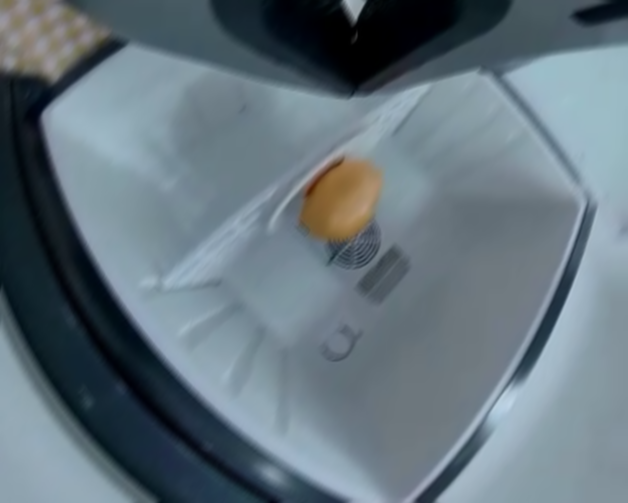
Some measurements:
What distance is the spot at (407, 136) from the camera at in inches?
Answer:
14.0
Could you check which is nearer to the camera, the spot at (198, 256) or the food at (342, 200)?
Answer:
spot at (198, 256)
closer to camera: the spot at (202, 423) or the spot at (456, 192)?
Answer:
spot at (202, 423)
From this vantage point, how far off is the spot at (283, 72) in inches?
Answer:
3.1
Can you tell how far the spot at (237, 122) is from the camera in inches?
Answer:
13.6
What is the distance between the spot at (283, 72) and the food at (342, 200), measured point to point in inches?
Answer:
5.9
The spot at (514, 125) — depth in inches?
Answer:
7.9
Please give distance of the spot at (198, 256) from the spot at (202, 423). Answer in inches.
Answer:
4.5
